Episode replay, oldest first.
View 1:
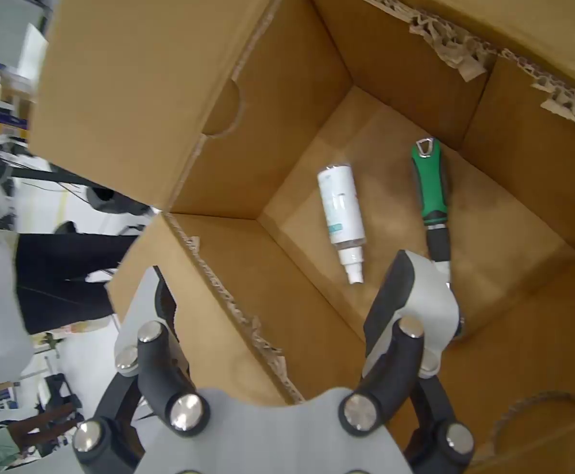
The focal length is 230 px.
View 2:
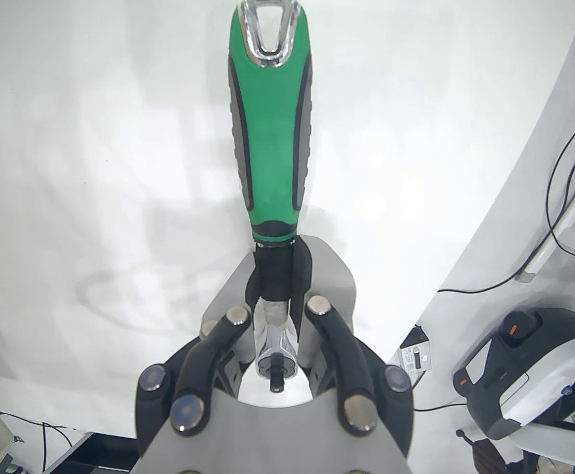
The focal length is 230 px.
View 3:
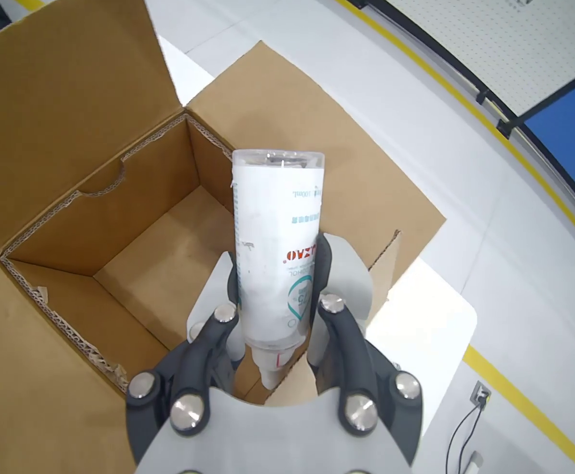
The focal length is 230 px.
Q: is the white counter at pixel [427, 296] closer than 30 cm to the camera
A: no
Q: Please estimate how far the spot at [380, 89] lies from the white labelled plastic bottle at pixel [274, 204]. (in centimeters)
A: roughly 182.3 cm
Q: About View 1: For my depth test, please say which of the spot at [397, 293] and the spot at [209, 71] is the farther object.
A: the spot at [209, 71]
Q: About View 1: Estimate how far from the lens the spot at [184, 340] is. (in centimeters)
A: roughly 20.0 cm
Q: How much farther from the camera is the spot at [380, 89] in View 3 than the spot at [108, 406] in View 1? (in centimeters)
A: 145.4 cm
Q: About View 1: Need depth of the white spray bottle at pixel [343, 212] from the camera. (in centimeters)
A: roughly 26.1 cm
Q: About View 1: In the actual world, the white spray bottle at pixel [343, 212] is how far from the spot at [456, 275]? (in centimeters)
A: roughly 13.5 cm
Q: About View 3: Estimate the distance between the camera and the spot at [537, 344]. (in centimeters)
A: roughly 126.6 cm
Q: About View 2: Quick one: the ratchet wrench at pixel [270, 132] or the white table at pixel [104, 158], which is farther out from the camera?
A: the white table
